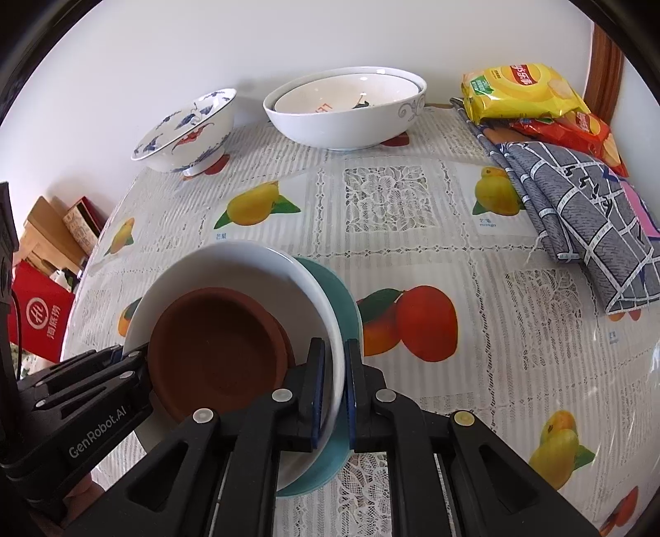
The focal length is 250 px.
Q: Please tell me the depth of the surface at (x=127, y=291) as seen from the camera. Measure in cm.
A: Around 22.5 cm.
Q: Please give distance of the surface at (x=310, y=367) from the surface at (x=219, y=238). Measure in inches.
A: approx 7.4 in
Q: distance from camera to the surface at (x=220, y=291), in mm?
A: Estimated at 116 mm.
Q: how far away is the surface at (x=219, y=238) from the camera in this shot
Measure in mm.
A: Somewhere near 229 mm.
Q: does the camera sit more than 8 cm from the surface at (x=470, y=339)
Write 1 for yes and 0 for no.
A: 1
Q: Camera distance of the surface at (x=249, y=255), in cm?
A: That's 12.5 cm.
